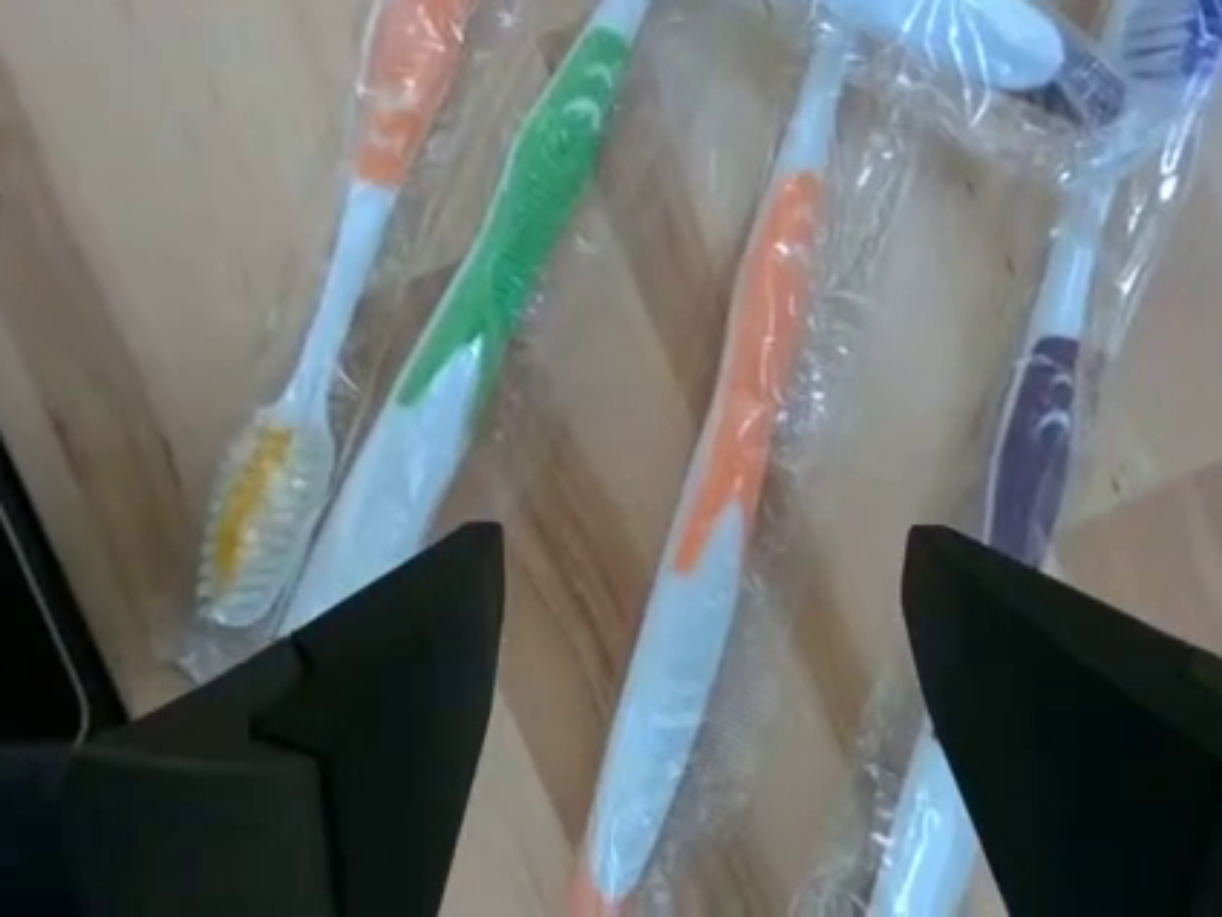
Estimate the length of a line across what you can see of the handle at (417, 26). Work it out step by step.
Real size ≈ 1.2 cm
Edge pixels: (379, 16), (462, 38)
Size in the image = √((462 − 379)² + (38 − 16)²) = 86 px
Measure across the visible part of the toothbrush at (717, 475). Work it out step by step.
Real size ≈ 1.1 cm
Edge pixels: (690, 468), (760, 487)
Size in the image = √((760 − 690)² + (487 − 468)²) = 73 px
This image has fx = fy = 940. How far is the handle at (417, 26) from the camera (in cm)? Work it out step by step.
Distance = focal length × real size ÷ size in the image = 940 × 1.2 ÷ 86 = 13.1 cm
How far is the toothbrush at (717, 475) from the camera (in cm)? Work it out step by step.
Distance = focal length × real size ÷ size in the image = 940 × 1.1 ÷ 73 = 14.2 cm
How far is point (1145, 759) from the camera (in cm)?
6.5
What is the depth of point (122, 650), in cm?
14.1
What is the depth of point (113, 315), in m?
0.14
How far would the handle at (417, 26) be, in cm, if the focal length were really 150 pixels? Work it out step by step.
Distance = focal length × real size ÷ size in the image = 150 × 1.2 ÷ 86 = 2.1 cm
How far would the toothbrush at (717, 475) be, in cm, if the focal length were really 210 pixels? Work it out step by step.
Distance = focal length × real size ÷ size in the image = 210 × 1.1 ÷ 73 = 3.2 cm
